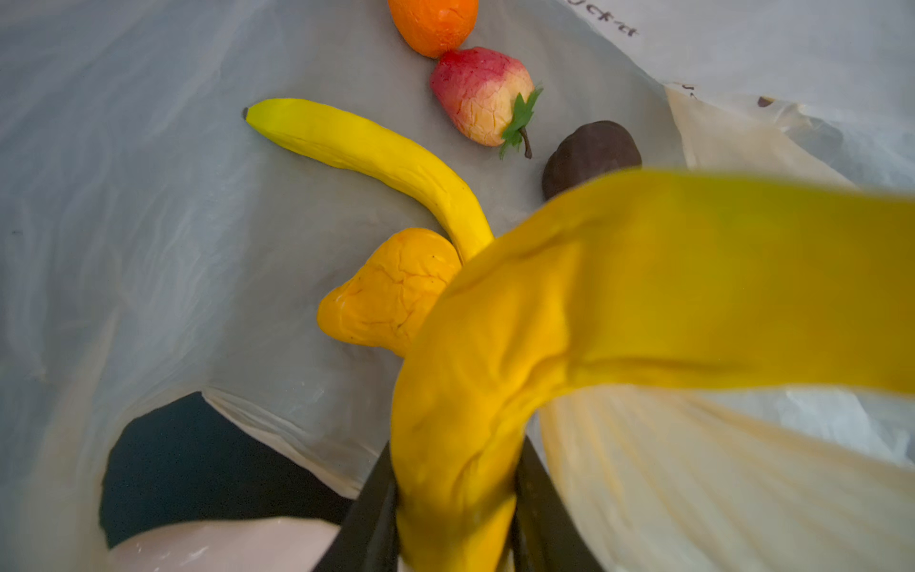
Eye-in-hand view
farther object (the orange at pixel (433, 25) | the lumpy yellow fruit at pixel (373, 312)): The orange
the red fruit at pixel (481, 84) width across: 0.064m
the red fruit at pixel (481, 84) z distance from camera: 0.193m
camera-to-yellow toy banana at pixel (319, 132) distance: 0.186m
